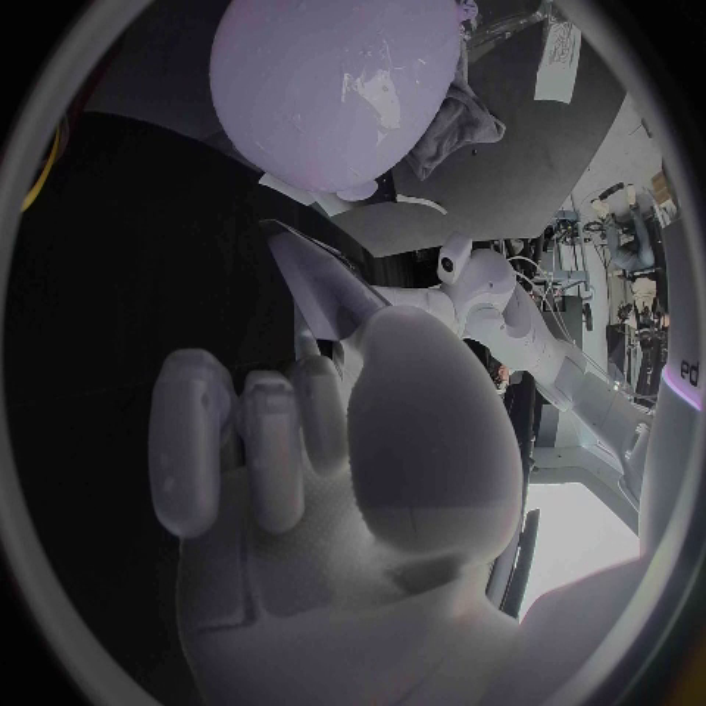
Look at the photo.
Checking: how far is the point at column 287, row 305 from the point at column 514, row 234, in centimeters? 82 centimeters.
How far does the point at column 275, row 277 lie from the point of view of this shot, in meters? 0.68 meters.
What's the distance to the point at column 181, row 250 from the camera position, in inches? 15 inches.
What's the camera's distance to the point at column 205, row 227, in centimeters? 44 centimeters.
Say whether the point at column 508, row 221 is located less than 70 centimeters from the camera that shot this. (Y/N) Y.
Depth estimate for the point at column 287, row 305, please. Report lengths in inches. 29 inches.
